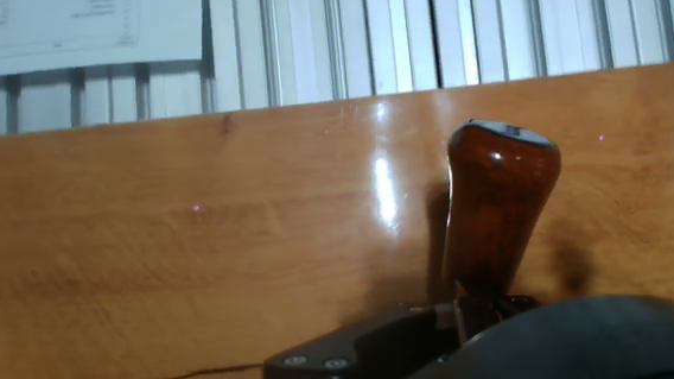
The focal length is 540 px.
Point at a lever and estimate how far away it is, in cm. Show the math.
Location: (504, 164)
Endpoints: (450, 207), (540, 211)
Size in pixels = sqrt((540 - 450)^2 + (211 - 207)^2) = 90 px
Actual size ≈ 3.1 cm
Depth = focal length * actual size / size in pixels = 540 * 3.1 / 90 = 18.6 cm
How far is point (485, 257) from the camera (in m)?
0.193
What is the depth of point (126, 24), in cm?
35.5
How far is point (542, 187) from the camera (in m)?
0.179
